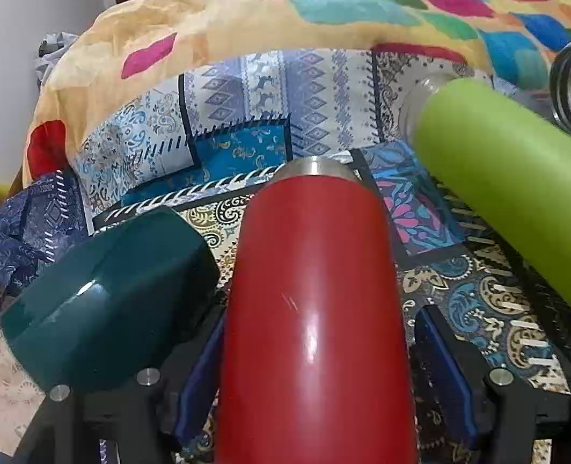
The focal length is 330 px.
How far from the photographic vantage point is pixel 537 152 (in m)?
0.104

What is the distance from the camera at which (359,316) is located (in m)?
0.088

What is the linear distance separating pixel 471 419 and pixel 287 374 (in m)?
0.047

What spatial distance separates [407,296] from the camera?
140 mm

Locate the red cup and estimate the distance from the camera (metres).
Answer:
(316, 342), 0.083 metres

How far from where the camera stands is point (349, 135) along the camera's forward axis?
1.191 feet

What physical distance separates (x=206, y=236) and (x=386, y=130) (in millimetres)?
283

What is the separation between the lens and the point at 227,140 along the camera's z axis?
1.131 ft

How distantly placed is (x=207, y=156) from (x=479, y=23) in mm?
508

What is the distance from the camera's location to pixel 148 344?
0.347 ft

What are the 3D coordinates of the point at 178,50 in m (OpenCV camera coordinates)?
(-0.142, -0.226, 0.358)

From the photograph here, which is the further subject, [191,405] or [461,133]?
[461,133]

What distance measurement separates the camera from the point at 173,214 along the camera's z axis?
13.2 cm

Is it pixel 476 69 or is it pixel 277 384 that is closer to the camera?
pixel 277 384

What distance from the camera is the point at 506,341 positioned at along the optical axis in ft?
0.375

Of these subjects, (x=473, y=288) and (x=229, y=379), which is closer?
(x=229, y=379)

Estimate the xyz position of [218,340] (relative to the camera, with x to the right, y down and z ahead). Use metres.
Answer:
(-0.022, 0.035, 0.102)

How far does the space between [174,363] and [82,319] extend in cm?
3.8
